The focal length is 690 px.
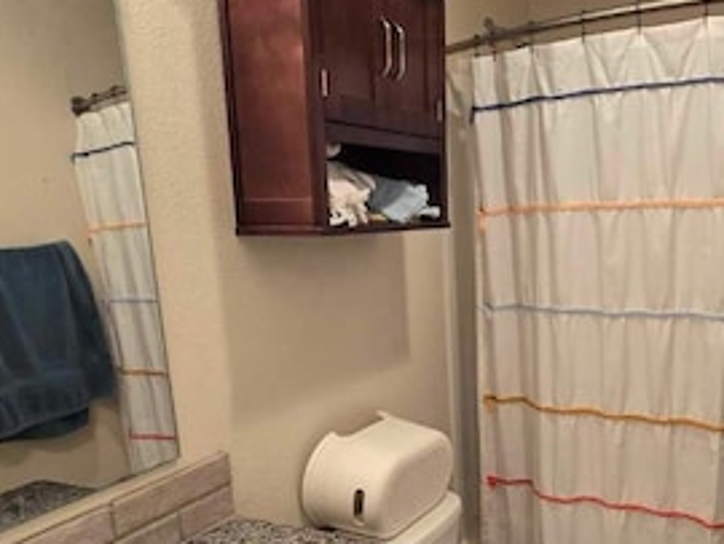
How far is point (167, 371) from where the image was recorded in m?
1.24

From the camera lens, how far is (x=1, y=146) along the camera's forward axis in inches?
42.4

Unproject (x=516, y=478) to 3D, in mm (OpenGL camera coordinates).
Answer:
(469, -623, -1958)

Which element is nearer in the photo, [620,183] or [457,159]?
[620,183]

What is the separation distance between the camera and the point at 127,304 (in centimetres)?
120

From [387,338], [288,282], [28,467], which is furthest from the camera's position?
[387,338]

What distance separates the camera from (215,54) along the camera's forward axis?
134 cm

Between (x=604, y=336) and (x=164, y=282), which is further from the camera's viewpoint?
(x=604, y=336)

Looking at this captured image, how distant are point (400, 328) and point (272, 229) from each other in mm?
626

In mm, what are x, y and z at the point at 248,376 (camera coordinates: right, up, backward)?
(-203, -211, -1383)

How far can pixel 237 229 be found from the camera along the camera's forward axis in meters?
1.35

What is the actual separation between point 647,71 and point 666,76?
0.05 metres

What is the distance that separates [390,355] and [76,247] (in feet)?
2.75

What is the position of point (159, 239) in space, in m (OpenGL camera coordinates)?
(-0.31, 0.04, -1.25)

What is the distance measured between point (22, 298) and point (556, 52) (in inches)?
52.1

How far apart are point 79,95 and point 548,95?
1.10m

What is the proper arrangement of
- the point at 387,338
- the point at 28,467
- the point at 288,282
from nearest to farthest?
the point at 28,467, the point at 288,282, the point at 387,338

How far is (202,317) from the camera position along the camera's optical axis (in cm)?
130

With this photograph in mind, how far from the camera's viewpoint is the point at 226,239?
4.43ft

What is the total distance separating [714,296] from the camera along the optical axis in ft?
5.06

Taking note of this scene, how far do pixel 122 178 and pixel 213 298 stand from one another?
0.25 m

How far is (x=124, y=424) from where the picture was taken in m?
1.19

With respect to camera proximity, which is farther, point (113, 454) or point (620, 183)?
point (620, 183)
